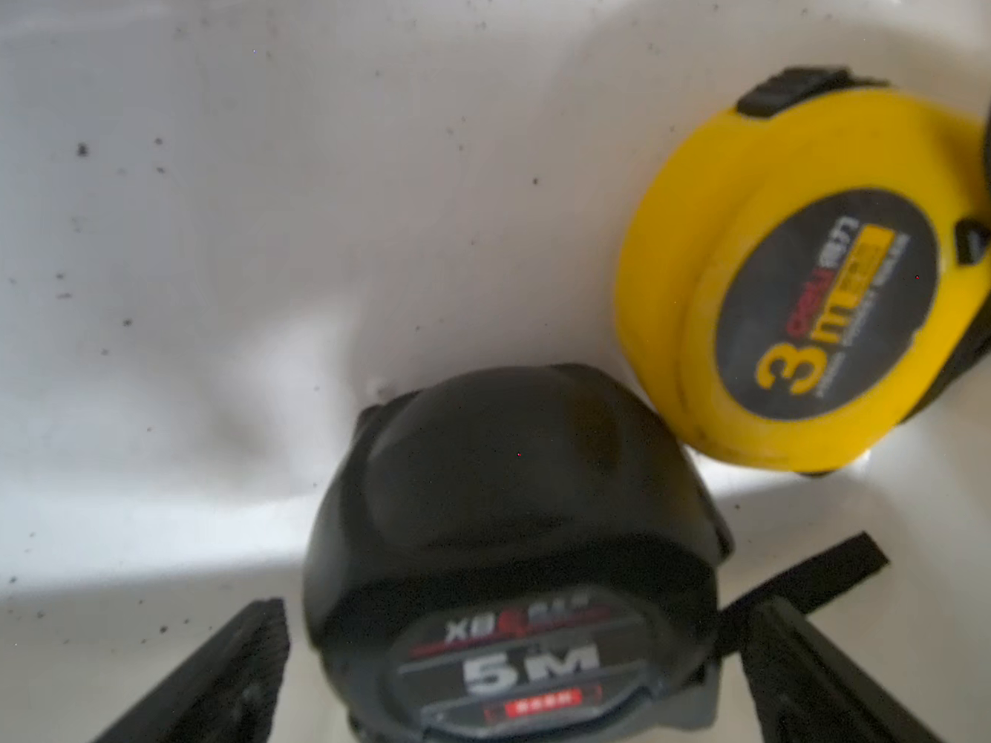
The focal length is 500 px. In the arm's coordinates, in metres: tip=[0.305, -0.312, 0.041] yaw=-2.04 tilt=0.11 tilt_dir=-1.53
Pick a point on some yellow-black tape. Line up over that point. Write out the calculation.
Yellow-black tape: at (811, 259)
Going straight down, the gripper lands at: (520, 620)
Gap right in the image ≈ 0.041 m
Gap up in the image ≈ 0.066 m
Image right, in the arm's axes = (cos(yaw), sin(yaw)) = (cos(-2.04), sin(-2.04)) = (-0.452, -0.892)
Image up, in the arm's axes = (-sin(yaw), cos(yaw)) = (0.892, -0.452)
Move = gap right * image right + gap up * image up = 0.041 * (-0.452, -0.892) + 0.066 * (0.892, -0.452) = (0.040, -0.066) m
New position = tip + move = (0.305, -0.312) + (0.040, -0.066) = (0.345, -0.378) m
Length of the move = sqrt(0.040^2 + (-0.066)^2) = 0.077 m
Lined up before moving (within 0.02 m)? 0.077 >= 0.02, so no
